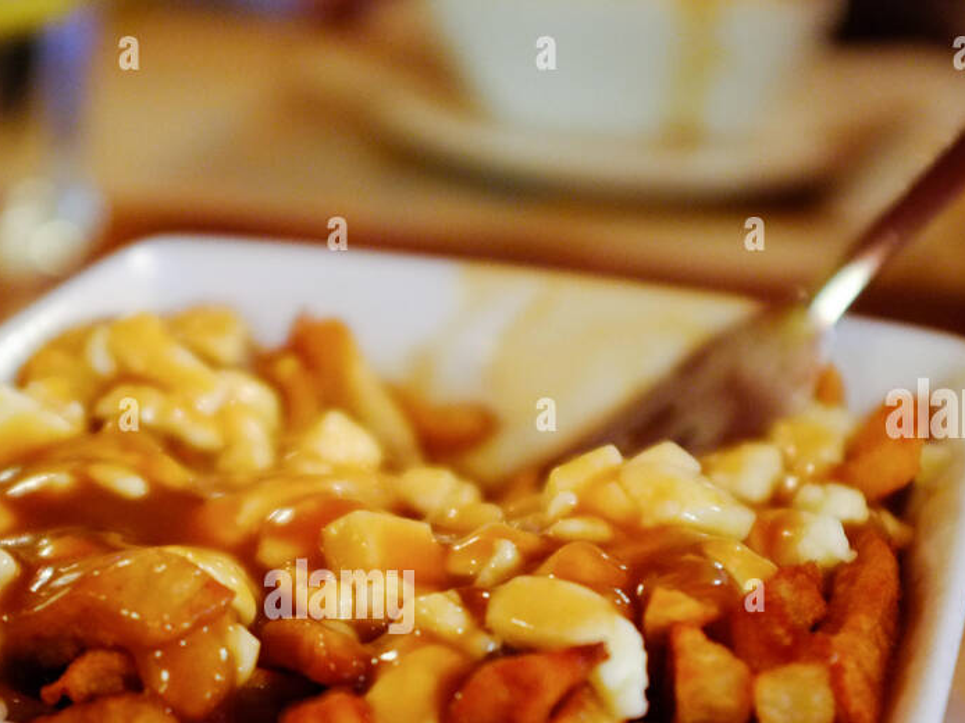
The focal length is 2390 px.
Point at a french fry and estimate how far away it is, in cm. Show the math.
Location: (123, 602)
Opposite edges: (7, 622), (231, 590)
Span in the image = √((231 − 7)² + (622 − 590)²) = 226 px
Real span ≈ 3.3 cm
Distance = focal length × real span / span in the image = 2390 × 3.3 / 226 = 34.9 cm
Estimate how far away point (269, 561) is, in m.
0.367
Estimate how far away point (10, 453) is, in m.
0.397
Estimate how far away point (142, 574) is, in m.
0.343
